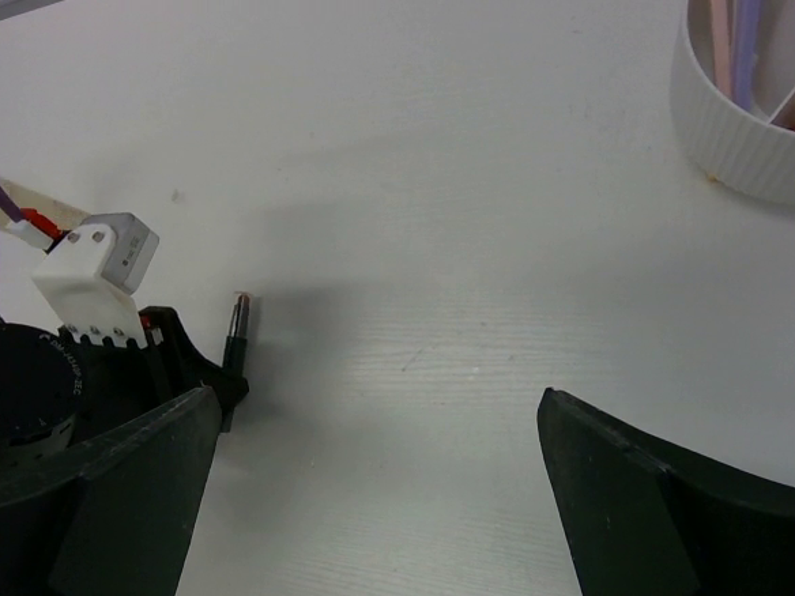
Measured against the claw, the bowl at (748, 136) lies right.
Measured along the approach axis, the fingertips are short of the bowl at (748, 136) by 14.9 centimeters.
